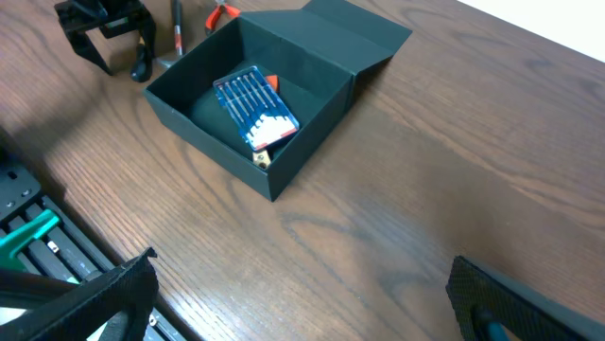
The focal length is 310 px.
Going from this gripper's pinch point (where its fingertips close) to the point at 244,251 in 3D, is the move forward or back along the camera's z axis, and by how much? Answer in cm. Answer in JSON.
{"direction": "forward", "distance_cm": 26.6}

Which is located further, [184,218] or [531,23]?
[531,23]

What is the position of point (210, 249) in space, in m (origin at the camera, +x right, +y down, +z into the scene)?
(-0.105, 0.095, 0.361)

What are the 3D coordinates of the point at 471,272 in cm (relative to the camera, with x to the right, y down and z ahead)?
(4.7, 2.8, 8.4)

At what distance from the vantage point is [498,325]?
0.266ft

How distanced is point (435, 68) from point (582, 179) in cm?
26.2

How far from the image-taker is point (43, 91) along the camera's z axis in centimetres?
47.0

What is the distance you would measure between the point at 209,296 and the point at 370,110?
336 mm

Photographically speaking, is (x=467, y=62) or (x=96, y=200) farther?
(x=467, y=62)

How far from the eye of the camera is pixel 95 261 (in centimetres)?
33.4

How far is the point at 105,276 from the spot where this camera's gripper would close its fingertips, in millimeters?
52

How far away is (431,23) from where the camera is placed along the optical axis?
1.876ft

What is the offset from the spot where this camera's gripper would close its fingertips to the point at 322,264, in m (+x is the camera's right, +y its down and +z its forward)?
(0.027, 0.076, 0.261)

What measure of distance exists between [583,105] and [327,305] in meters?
0.512

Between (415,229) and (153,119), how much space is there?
0.393m

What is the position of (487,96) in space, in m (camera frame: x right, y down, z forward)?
(0.301, -0.116, 0.488)

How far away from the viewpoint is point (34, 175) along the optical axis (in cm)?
40.1

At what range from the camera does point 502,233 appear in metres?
0.379

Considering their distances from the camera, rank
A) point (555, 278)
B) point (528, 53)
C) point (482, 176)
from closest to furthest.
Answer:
point (555, 278) → point (482, 176) → point (528, 53)

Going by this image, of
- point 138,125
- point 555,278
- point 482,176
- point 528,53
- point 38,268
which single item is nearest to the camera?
point 38,268

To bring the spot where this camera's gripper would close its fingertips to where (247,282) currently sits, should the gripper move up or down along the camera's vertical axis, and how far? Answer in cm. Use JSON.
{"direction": "down", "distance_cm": 9.3}

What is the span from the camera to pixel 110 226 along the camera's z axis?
1.216ft

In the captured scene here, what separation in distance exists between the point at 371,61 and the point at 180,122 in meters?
0.283

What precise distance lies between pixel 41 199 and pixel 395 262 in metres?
0.430

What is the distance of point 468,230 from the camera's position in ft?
1.246

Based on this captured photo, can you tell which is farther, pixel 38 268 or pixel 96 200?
pixel 96 200

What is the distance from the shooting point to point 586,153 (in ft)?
1.440
